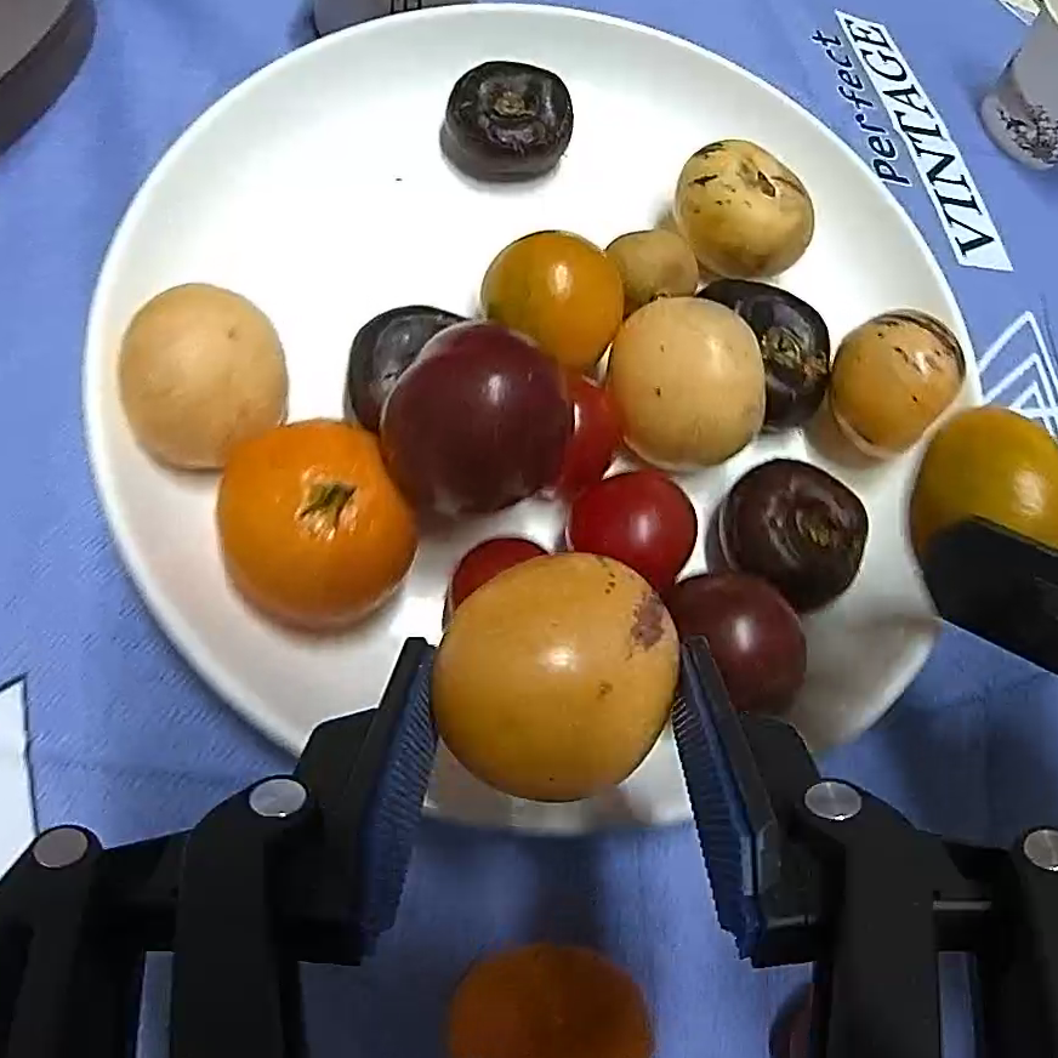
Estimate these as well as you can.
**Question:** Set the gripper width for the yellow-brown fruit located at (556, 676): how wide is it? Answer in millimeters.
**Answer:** Looks like 37 mm.

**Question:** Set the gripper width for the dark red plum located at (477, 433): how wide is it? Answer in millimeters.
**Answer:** Looks like 40 mm.

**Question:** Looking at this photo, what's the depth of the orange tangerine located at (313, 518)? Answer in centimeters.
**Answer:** It's roughly 14.6 cm from the lens.

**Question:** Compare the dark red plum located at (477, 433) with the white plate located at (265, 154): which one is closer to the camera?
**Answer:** The dark red plum is in front.

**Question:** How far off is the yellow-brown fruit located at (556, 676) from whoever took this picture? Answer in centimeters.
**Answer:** Depth: 10.2 cm.

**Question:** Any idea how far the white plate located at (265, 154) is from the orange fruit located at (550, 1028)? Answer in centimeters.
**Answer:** Roughly 25.0 cm in a straight line.

